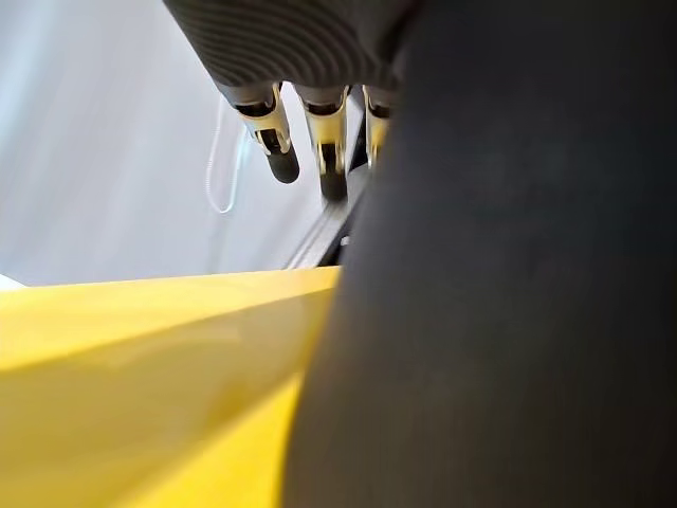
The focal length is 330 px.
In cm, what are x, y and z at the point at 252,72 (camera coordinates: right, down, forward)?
(-2.3, -5.0, 8.3)

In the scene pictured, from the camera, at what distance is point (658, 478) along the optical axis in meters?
0.040

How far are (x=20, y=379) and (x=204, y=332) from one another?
0.051 metres

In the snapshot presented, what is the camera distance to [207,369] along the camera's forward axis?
11.0 centimetres

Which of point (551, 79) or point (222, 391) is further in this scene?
point (222, 391)

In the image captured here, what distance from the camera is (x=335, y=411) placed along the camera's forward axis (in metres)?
0.070

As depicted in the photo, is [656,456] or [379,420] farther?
[379,420]

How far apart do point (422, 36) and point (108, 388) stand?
122 mm

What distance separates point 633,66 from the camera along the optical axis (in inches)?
1.62

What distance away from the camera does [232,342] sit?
120 mm

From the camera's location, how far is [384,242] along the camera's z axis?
0.062 m

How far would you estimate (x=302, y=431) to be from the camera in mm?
80

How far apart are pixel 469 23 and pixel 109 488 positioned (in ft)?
0.409

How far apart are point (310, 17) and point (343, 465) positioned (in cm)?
9.3

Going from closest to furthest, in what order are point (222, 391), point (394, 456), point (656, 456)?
1. point (656, 456)
2. point (394, 456)
3. point (222, 391)

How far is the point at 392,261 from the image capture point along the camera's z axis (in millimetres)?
60

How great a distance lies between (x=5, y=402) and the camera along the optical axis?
0.091 meters

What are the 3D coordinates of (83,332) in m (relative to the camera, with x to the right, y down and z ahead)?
(-0.089, 0.020, 0.113)

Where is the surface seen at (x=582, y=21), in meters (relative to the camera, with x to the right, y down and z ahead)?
(0.032, -0.034, 0.044)

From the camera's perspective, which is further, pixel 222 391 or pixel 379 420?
pixel 222 391

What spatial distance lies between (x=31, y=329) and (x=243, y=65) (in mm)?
111

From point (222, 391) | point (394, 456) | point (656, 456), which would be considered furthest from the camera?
point (222, 391)

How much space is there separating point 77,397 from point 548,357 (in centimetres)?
12.0
